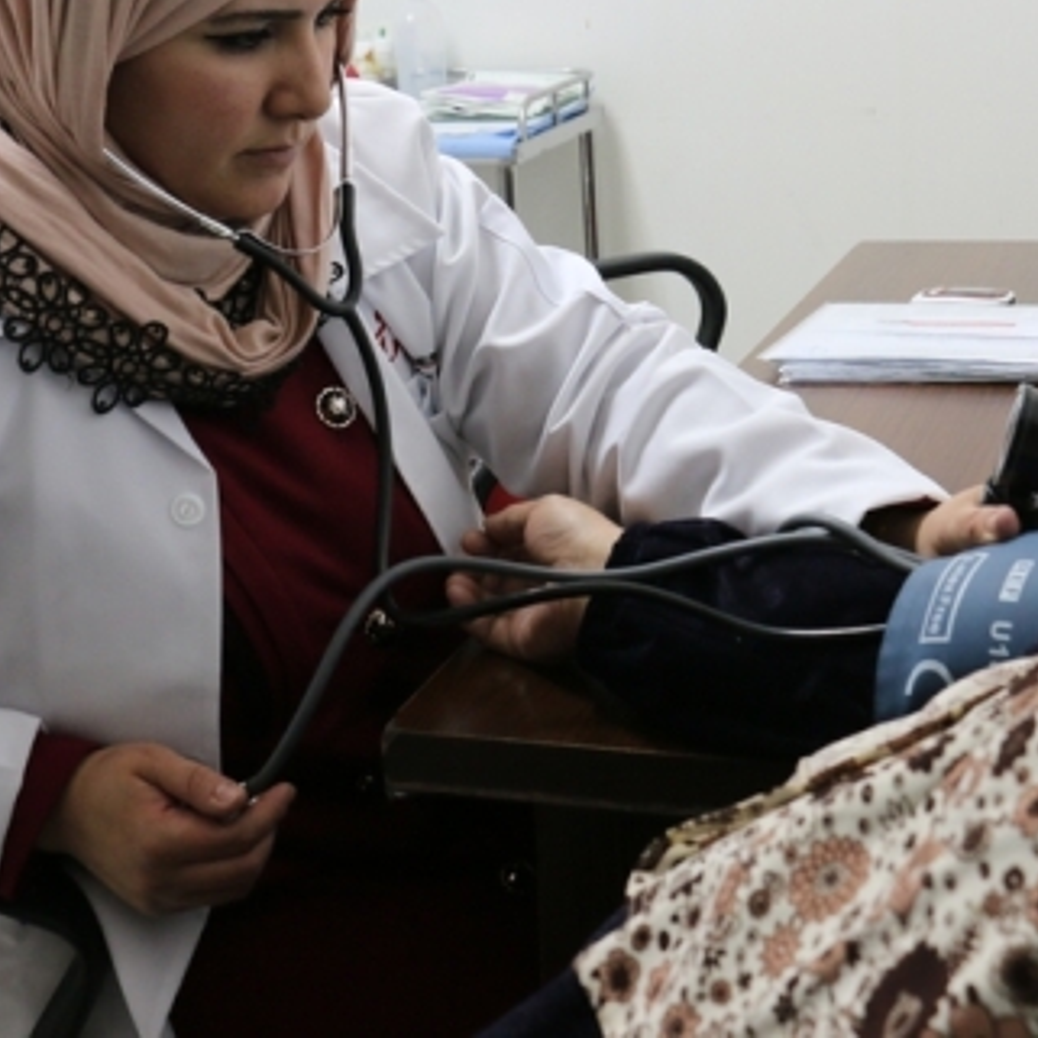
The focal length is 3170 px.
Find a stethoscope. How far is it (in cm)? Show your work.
Position in the image: (396, 573)
Opposite edges: (105, 153), (835, 638)
Size in pixels = √((835 − 105)² + (638 − 153)²) = 876 px
Real size ≈ 51.4 cm
Distance = focal length × real size ÷ size in pixels = 3170 × 51.4 ÷ 876 = 186.0 cm
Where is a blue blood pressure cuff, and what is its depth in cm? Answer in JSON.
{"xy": [991, 609], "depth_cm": 153.3}
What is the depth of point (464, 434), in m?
2.087
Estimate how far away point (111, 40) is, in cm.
183.4
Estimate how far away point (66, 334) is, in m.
1.833
